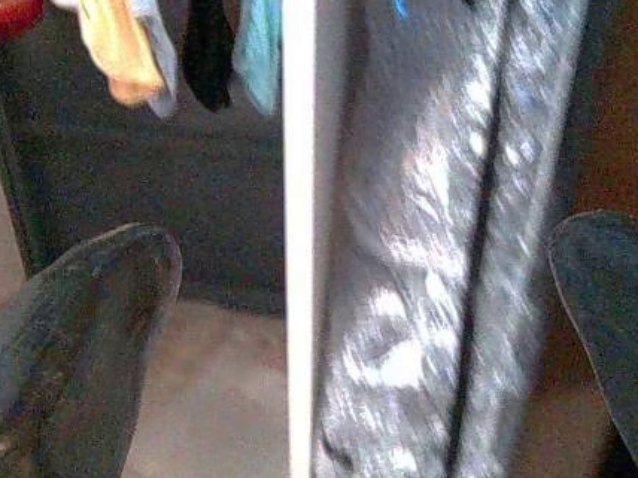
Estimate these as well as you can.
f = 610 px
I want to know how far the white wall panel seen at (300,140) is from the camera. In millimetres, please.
381 millimetres

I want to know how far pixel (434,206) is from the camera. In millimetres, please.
374 millimetres

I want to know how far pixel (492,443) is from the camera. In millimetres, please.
391 millimetres

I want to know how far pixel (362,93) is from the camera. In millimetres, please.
419 millimetres

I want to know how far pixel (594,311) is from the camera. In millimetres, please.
91 millimetres

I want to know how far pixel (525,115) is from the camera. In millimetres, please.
312 millimetres

